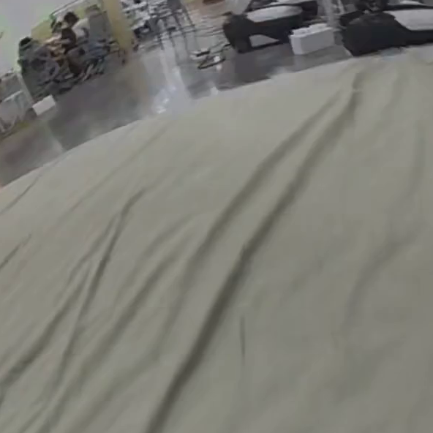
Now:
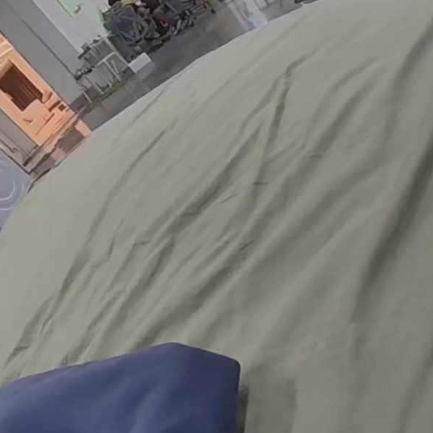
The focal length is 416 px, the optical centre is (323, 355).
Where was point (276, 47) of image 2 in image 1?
[131, 165]
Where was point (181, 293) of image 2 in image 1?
out of view
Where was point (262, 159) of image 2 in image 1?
[77, 325]
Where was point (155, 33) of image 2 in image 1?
[66, 74]
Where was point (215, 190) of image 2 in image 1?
[38, 349]
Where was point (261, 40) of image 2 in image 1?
[124, 148]
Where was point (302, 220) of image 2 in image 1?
[89, 410]
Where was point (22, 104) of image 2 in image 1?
out of view
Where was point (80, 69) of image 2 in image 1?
out of view
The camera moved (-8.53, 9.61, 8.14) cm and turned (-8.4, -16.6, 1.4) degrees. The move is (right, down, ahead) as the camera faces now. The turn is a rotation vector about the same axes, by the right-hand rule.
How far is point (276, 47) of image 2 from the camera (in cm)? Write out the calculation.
In image 1: (131, 165)
Lens distortion: too large to triangulate
Depth ≈ 59.4 cm
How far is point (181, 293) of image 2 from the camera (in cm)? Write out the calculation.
In image 1: out of view, so can't triangulate
Depth ≈ 30.9 cm
